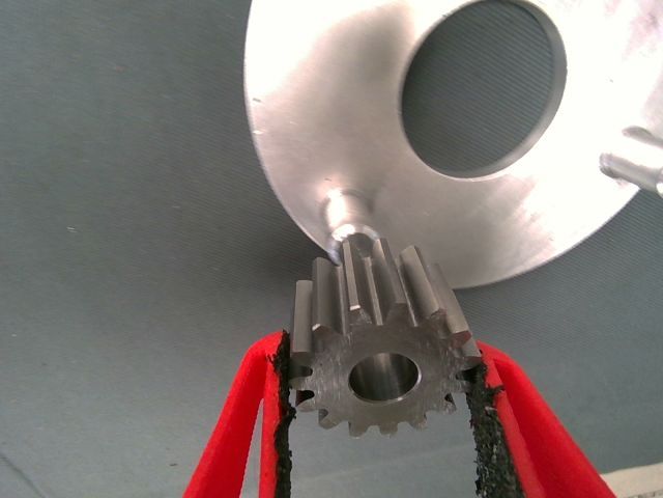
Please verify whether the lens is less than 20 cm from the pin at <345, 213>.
Yes
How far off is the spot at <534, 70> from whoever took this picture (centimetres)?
12.1 cm
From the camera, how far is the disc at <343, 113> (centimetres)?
11.5 cm
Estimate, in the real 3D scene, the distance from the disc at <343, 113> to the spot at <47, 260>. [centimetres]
11.2 cm
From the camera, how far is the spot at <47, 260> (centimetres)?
13.7 cm
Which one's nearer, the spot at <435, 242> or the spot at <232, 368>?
The spot at <435, 242>
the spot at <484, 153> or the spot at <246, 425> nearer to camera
The spot at <246, 425>
